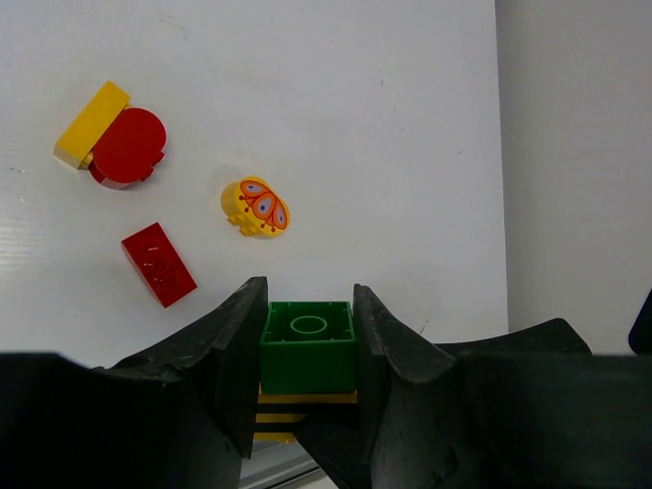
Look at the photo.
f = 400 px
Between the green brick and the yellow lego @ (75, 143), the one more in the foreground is the green brick.
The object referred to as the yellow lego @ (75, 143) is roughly 6.7 centimeters long.
